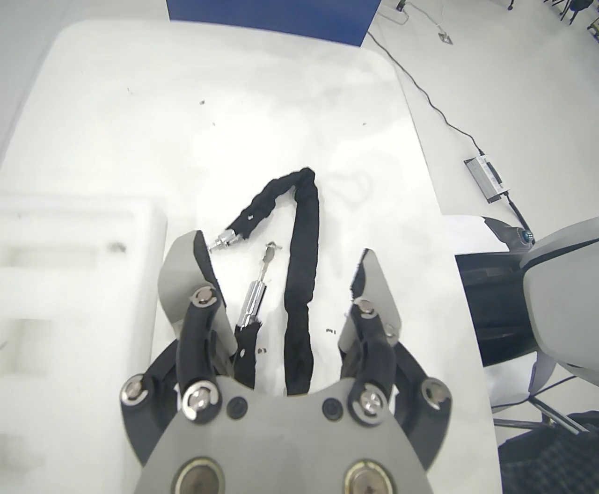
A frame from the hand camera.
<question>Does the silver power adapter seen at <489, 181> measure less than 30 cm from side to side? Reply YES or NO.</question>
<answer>YES</answer>
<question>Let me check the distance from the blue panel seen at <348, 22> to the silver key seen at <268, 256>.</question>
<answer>Approximately 50.8 cm</answer>
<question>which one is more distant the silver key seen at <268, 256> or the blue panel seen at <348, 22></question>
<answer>The blue panel</answer>
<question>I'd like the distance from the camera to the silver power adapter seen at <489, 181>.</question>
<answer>Approximately 121.2 cm</answer>
